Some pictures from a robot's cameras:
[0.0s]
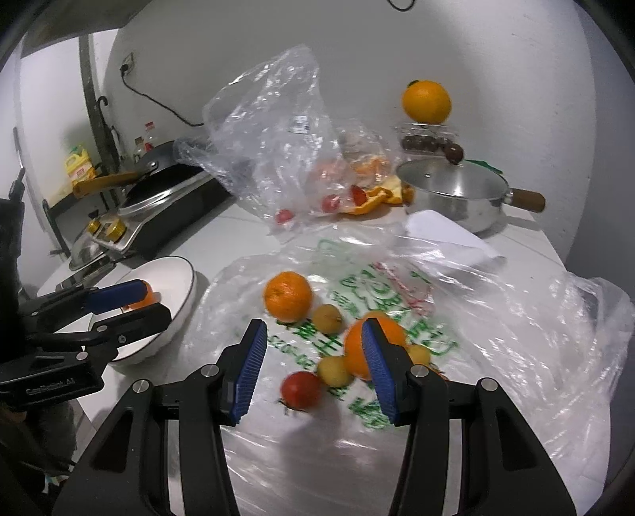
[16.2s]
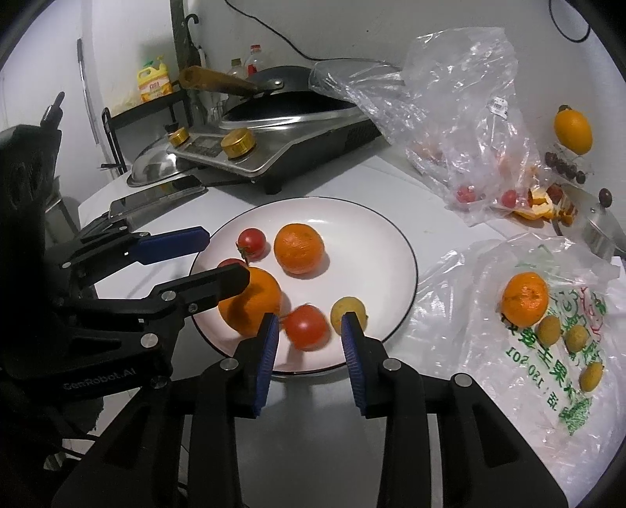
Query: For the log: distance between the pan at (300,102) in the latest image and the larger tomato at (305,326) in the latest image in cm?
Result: Approximately 38.1cm.
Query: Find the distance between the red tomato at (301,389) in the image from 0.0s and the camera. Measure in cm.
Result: Around 14.5cm.
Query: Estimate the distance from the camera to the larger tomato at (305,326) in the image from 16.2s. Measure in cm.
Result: The depth is 14.0cm.
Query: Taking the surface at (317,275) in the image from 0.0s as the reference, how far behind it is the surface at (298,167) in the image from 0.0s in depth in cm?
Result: It's 8.8cm farther away.
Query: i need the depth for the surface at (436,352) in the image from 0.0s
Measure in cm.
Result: Maybe 16.5cm.
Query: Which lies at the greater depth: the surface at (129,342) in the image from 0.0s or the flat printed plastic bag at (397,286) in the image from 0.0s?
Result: The flat printed plastic bag at (397,286) in the image from 0.0s is further away.
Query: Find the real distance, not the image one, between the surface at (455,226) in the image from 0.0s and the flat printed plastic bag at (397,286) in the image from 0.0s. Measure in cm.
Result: Around 7.2cm.
